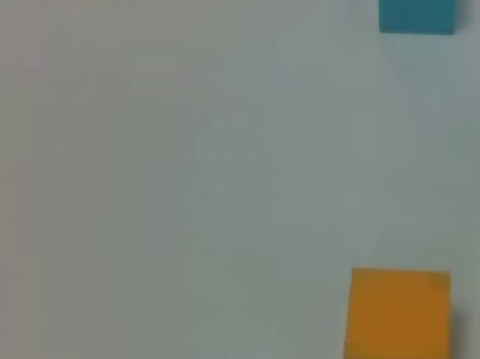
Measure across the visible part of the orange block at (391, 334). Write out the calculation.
Actual size ≈ 3.9 cm
Endpoints: (346, 333), (449, 337)
Size in pixels = √((449 - 346)² + (337 - 333)²) = 103 px
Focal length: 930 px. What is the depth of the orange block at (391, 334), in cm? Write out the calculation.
Distance = focal length × actual size / size in pixels = 930 × 3.9 / 103 = 35.2 cm
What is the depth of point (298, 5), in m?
0.525
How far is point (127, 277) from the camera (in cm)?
41.9
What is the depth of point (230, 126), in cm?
47.2
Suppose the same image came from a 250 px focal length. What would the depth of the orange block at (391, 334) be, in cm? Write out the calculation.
Distance = focal length × actual size / size in pixels = 250 × 3.9 / 103 = 9.5 cm
